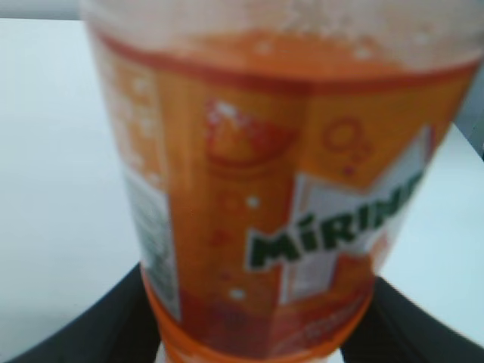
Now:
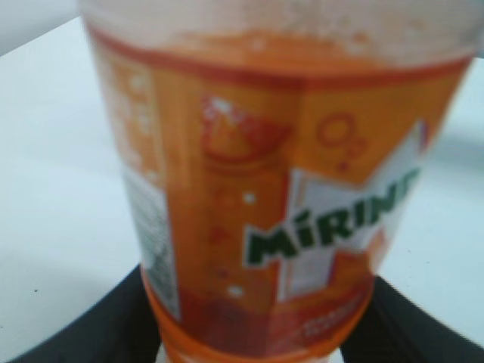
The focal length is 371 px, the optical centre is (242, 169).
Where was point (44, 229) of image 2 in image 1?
out of view
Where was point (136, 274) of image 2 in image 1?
on the gripper
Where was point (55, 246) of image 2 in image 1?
out of view
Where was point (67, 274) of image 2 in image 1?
out of view
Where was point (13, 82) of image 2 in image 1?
out of view
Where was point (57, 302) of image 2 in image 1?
out of view
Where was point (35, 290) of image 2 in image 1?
out of view
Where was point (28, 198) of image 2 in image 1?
out of view
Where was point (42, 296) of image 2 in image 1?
out of view
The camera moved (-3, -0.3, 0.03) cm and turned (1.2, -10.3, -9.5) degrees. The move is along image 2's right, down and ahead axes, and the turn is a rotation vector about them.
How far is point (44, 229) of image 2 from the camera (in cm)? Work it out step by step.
In image 1: out of view, so can't triangulate
Estimated depth ≈ 22.3 cm
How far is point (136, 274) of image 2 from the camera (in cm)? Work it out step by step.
In image 1: it moves with the camera, so can't triangulate
Estimated depth ≈ 10.0 cm
